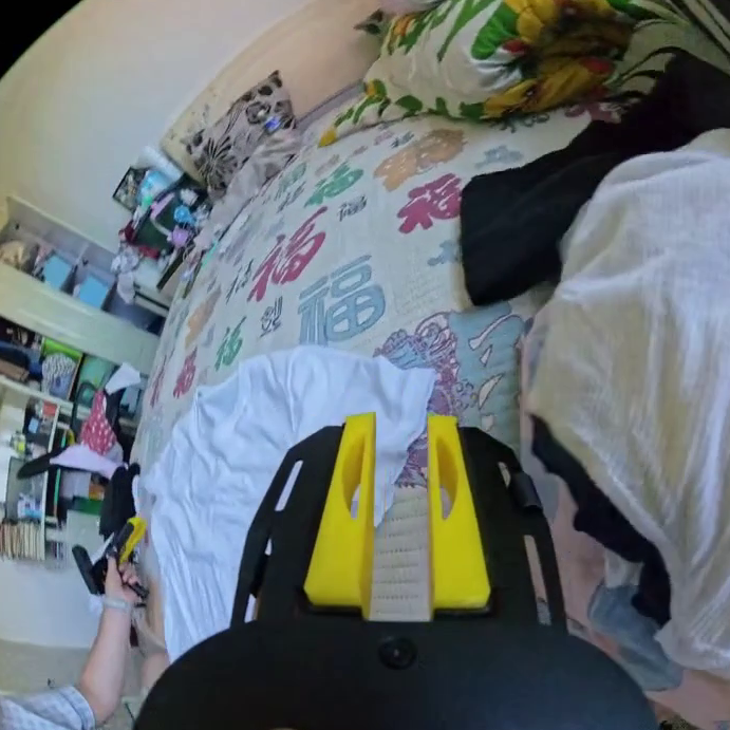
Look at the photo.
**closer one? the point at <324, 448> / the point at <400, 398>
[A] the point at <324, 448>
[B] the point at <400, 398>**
[A]

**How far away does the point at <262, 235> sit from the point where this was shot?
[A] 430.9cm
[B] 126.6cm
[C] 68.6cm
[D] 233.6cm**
[C]

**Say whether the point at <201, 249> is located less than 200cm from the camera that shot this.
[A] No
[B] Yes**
[B]

